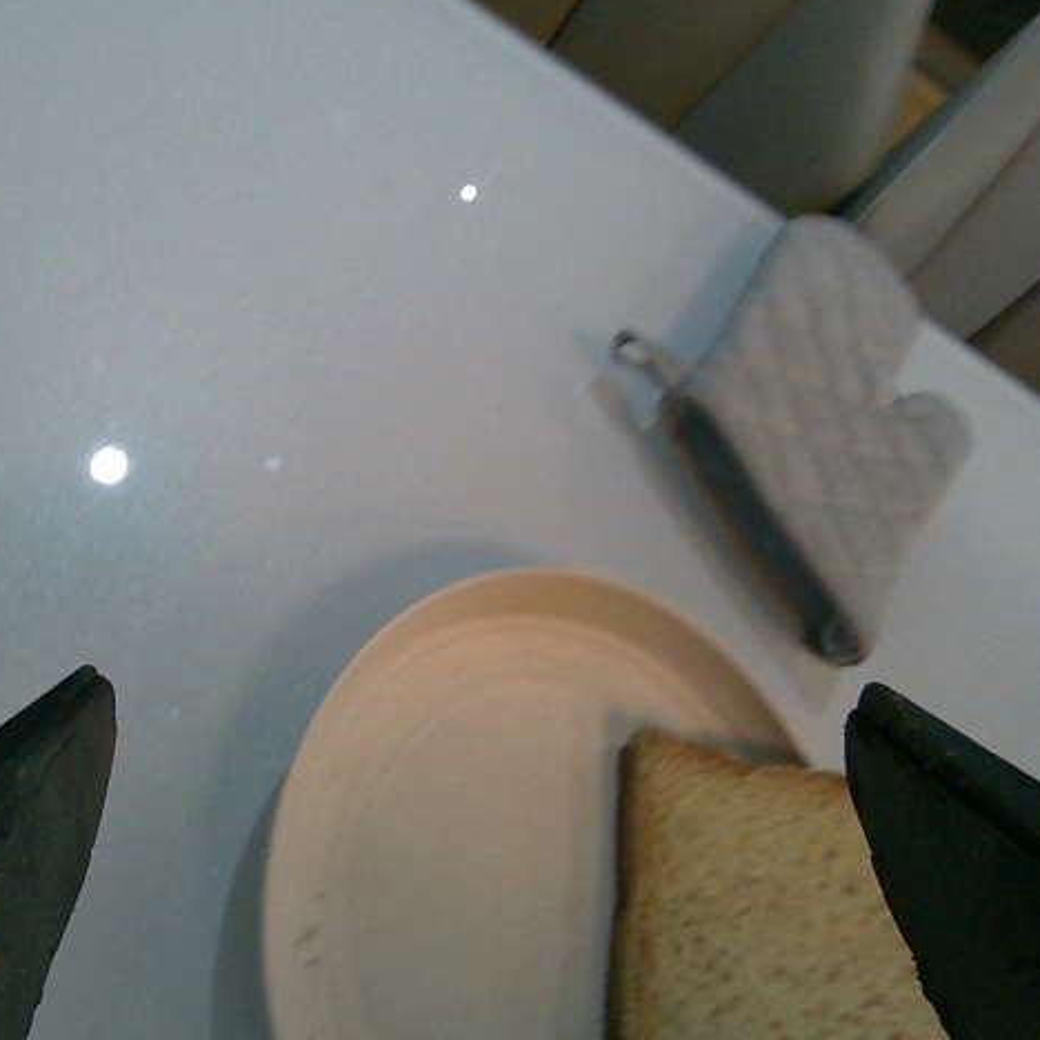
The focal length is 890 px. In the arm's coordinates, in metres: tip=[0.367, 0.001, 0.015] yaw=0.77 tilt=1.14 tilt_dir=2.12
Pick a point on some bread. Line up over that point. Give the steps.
Bread: at (754, 930)
Spot straight below the gripper: (119, 919)
Gap right in the picture: about 0.187 m
Gap up in the picture: about 0.006 m
Picture right, in the arm's axes = (cos(yaw), sin(yaw)) = (cos(0.77), sin(0.77)) = (0.718, 0.696)
Picture up, in the arm's axes = (-sin(yaw), cos(yaw)) = (-0.696, 0.718)
Move = gap right * picture right + gap up * picture up = 0.187 * (0.718, 0.696) + 0.006 * (-0.696, 0.718) = (0.130, 0.134) m
Target = tip + move = (0.367, 0.001) + (0.130, 0.134) = (0.497, 0.135) m
Length of the move = sqrt(0.130^2 + 0.134^2) = 0.187 m
Lined up before moving (within 0.02 m)? 0.187 >= 0.02, so no
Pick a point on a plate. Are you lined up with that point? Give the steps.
Plate: at (436, 896)
Spot straight below the gripper: (119, 919)
Gap right in the picture: about 0.092 m
Gap up in the picture: about 0.013 m
Picture right, in the arm's axes = (cos(yaw), sin(yaw)) = (cos(0.77), sin(0.77)) = (0.718, 0.696)
Picture up, in the arm's axes = (-sin(yaw), cos(yaw)) = (-0.696, 0.718)
Move = gap right * picture right + gap up * picture up = 0.092 * (0.718, 0.696) + 0.013 * (-0.696, 0.718) = (0.057, 0.073) m
Target = tip + move = (0.367, 0.001) + (0.057, 0.073) = (0.424, 0.074) m
Length of the move = sqrt(0.057^2 + 0.073^2) = 0.093 m
Lined up (within 0.02 m)? 0.093 >= 0.02, so no
